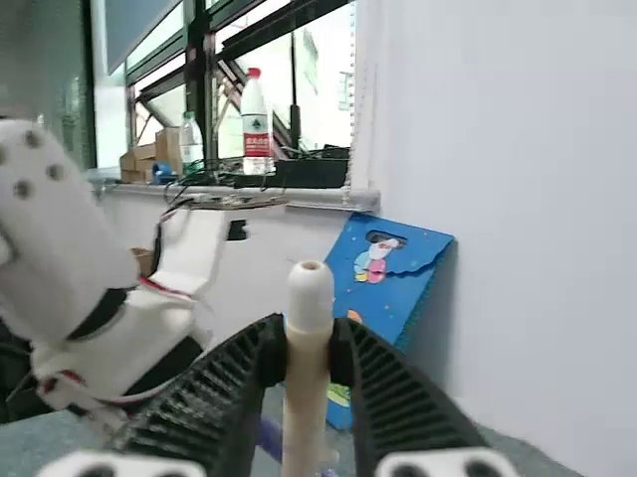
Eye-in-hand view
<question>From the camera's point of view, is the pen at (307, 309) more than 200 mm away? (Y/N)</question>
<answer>N.</answer>
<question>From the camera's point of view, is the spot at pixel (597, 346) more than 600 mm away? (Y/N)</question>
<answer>N.</answer>
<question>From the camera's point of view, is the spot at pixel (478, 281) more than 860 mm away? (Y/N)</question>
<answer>N.</answer>
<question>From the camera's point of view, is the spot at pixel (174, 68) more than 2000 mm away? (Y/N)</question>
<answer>N.</answer>
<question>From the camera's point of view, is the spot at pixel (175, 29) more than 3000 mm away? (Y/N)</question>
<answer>N.</answer>
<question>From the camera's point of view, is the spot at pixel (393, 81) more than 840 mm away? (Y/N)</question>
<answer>N.</answer>
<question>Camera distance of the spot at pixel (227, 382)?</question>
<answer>About 99 mm.</answer>
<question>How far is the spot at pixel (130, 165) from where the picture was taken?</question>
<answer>About 1644 mm.</answer>
